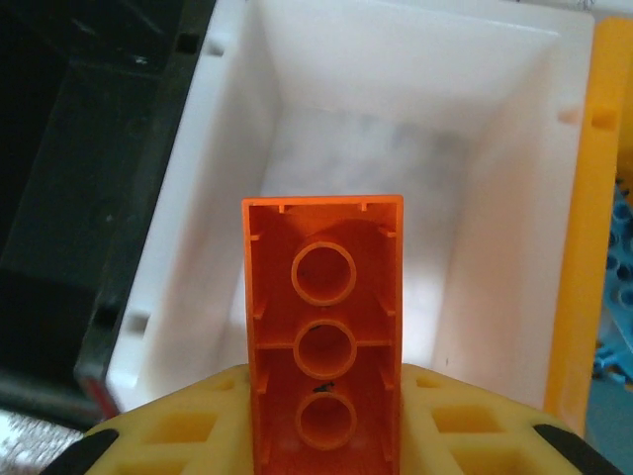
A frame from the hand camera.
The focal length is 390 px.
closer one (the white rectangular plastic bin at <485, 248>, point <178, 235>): Point <178, 235>
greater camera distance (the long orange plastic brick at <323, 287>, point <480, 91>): Point <480, 91>
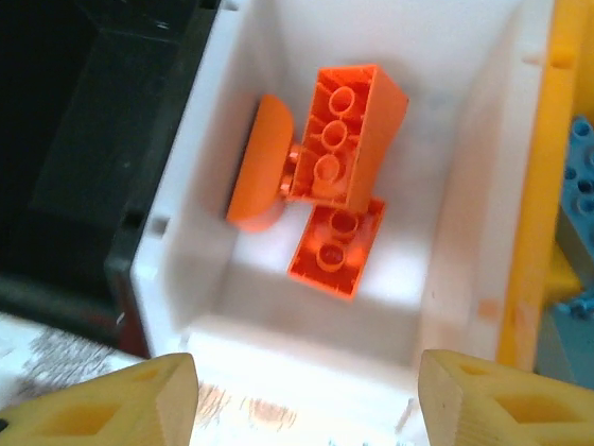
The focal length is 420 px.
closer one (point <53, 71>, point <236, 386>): Point <236, 386>
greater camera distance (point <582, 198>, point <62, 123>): Point <62, 123>
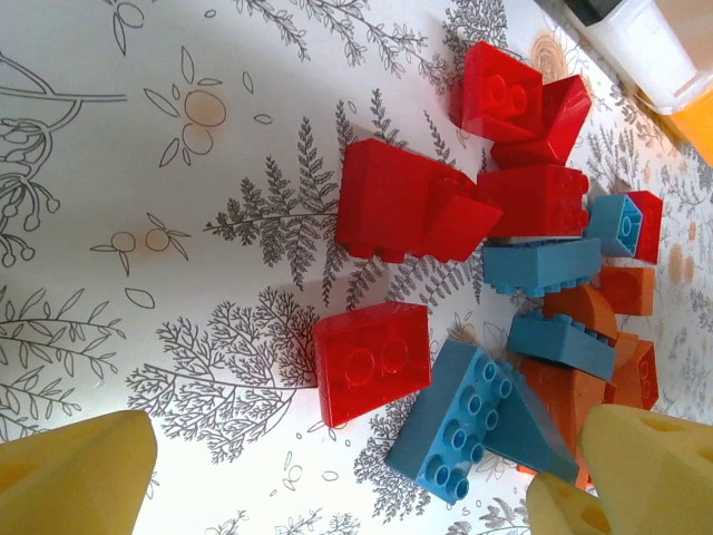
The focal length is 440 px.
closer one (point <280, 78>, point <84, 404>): Point <84, 404>
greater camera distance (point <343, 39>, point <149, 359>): Point <343, 39>
